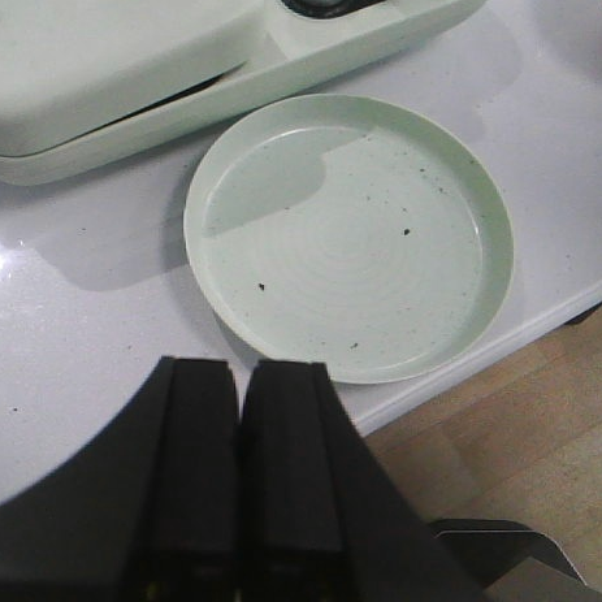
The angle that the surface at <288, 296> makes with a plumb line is 89 degrees.
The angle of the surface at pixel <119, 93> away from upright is 6 degrees.
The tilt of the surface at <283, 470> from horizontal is 46 degrees.
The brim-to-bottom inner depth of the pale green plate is 1.6 cm.
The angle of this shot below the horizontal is 66 degrees.
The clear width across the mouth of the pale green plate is 16.7 cm.
